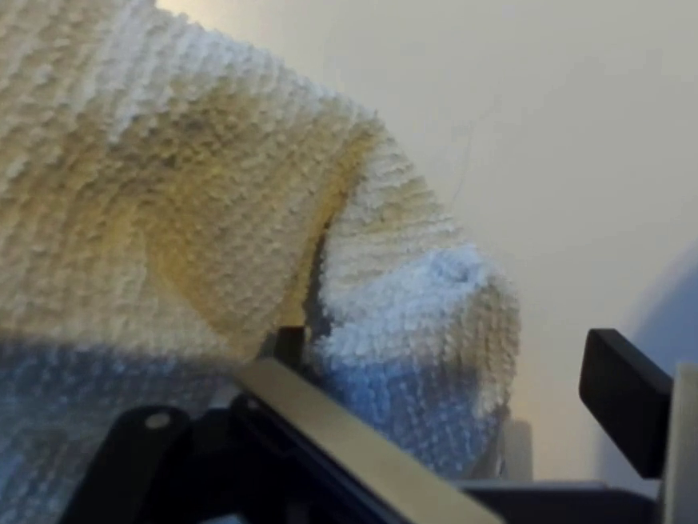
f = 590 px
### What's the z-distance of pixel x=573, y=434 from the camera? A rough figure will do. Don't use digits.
twenty-two centimetres

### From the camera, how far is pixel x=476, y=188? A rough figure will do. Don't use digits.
twenty centimetres

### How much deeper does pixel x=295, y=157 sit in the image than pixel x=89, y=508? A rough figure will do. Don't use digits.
six centimetres

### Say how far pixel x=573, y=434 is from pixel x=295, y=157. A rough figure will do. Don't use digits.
fifteen centimetres

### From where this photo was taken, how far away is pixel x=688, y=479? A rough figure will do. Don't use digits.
nine centimetres

